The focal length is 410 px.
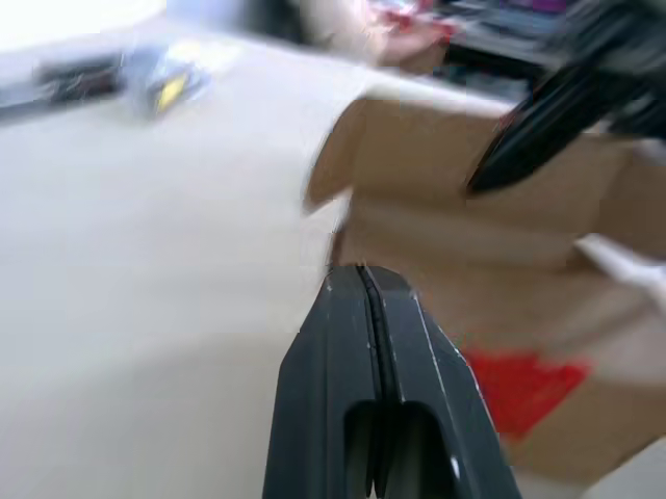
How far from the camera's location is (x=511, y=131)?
0.193 metres

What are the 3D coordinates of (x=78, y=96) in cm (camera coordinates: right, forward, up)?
(-27.1, 43.1, 16.5)

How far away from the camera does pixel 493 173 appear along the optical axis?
0.200m

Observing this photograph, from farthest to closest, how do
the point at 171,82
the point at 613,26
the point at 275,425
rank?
the point at 171,82 > the point at 613,26 > the point at 275,425

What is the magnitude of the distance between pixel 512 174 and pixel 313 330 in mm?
166

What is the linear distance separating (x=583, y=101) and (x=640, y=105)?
0.147ft

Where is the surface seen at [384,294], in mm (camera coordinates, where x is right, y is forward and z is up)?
(9, 73, -8)

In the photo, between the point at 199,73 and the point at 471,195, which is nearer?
the point at 471,195

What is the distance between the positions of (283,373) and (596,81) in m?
0.187

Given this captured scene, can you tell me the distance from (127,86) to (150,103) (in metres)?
0.051

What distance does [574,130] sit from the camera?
187 millimetres

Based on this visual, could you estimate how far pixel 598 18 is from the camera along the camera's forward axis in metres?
0.179

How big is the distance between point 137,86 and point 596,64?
45.5 cm

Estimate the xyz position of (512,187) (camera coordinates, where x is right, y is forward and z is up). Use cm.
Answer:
(9.4, 21.5, 3.4)

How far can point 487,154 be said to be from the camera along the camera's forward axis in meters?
0.200

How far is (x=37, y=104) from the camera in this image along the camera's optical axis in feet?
1.340

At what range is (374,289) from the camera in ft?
0.247

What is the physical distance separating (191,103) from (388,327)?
451 millimetres

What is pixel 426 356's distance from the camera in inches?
2.44

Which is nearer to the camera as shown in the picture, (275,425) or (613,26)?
(275,425)

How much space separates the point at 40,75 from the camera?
0.449 metres

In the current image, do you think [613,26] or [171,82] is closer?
[613,26]

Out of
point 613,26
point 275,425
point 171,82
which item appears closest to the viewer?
point 275,425
